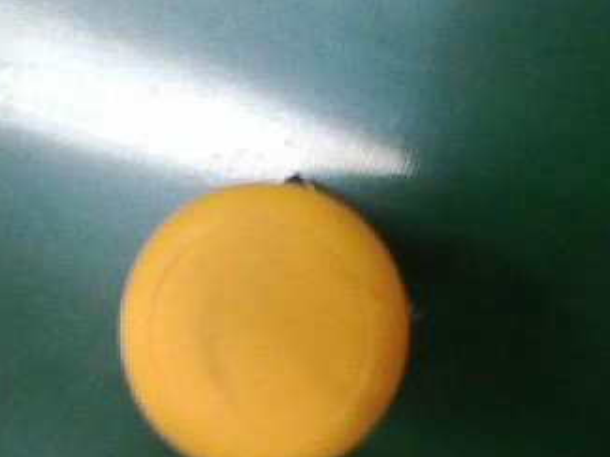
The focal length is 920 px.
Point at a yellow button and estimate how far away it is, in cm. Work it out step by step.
Pixel: (266, 309)
Edges: (121, 331), (407, 331)
Size in the image = 407 - 121 = 286 px
Real size ~ 4.4 cm
Distance = focal length * real size / size in the image = 920 * 4.4 / 286 = 14.2 cm
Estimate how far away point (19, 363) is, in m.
0.201
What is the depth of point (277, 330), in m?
0.138
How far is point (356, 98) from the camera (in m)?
0.190
